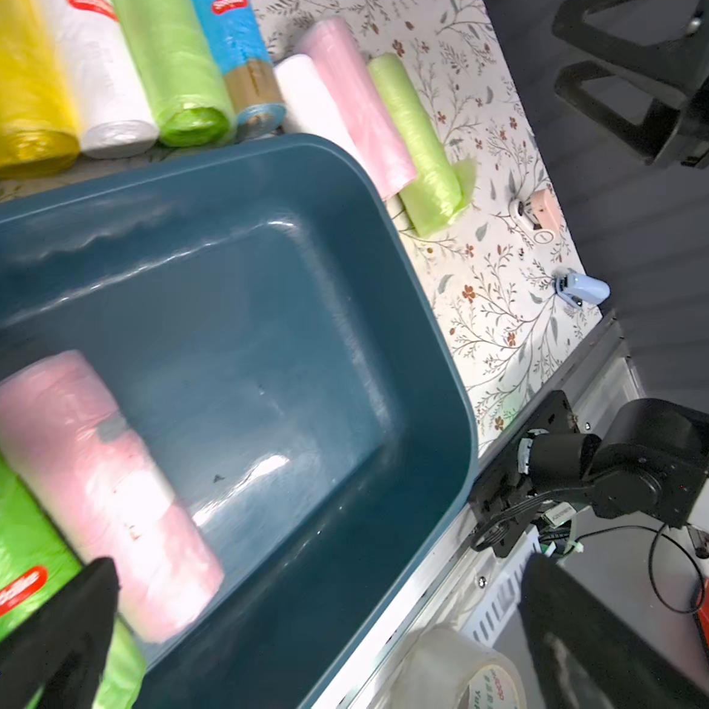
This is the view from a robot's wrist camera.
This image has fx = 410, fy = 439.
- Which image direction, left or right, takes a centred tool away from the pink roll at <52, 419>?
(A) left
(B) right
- (B) right
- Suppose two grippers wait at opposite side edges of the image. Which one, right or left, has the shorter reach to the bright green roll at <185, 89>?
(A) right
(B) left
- (B) left
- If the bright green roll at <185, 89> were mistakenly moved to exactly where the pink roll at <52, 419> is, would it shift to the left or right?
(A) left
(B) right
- (A) left
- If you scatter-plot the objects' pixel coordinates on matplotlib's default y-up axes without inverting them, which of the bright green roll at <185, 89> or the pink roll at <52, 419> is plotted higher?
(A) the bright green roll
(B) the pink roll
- (B) the pink roll
